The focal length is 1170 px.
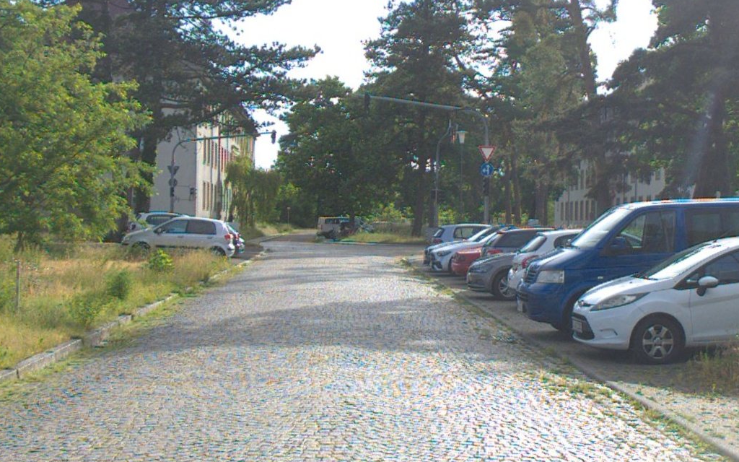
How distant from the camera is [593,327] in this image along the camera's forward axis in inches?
561

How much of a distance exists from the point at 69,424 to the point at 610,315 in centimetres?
732

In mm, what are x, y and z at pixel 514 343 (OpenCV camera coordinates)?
(2068, 1522, 16497)

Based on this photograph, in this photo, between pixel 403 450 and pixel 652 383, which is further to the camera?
pixel 652 383

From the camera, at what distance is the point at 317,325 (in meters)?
17.4

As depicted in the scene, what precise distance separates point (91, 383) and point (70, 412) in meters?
1.89

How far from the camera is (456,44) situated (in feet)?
259

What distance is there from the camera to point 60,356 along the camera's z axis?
13.5m

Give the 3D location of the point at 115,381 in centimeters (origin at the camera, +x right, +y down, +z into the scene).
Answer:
(-248, 141, 1150)

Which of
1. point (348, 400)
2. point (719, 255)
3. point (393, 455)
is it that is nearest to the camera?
point (393, 455)

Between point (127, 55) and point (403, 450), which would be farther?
point (127, 55)

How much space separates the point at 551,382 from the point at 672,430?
2.65 metres

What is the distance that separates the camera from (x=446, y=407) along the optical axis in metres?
9.82

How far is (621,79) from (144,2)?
24.1 metres

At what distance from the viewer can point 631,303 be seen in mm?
14009

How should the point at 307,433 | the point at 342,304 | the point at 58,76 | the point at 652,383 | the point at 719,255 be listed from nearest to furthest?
1. the point at 307,433
2. the point at 652,383
3. the point at 719,255
4. the point at 342,304
5. the point at 58,76

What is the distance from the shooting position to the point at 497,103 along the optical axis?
73207 millimetres

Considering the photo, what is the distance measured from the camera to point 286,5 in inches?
2405

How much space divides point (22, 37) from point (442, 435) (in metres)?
30.8

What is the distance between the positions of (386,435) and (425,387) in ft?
9.34

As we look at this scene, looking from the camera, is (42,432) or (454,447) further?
(42,432)

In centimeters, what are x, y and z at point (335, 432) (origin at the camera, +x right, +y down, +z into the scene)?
(-25, 141, 857)

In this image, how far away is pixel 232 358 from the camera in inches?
524
